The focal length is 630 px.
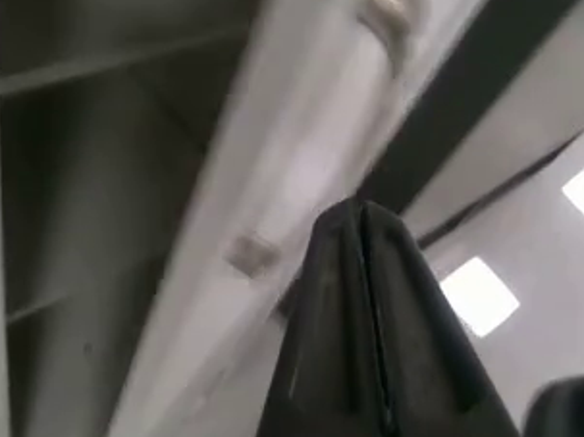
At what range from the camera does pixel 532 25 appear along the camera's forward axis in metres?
0.48

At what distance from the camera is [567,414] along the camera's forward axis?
10.56 inches

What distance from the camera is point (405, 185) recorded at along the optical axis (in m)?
0.64

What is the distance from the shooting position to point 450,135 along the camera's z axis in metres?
0.58
